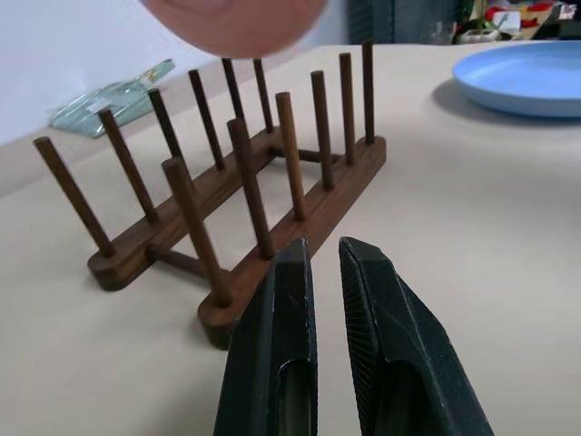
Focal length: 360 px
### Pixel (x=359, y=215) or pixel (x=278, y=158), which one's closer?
Pixel (x=359, y=215).

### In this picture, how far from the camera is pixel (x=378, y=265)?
3.1 in.

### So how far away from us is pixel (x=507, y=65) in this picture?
17.2 in.

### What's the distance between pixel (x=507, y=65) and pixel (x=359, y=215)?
13.6 in.

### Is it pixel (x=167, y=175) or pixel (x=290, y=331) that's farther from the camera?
Pixel (x=167, y=175).

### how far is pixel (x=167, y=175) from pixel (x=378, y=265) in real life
3.4 in.

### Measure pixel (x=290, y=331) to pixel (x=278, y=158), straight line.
11.1 in.

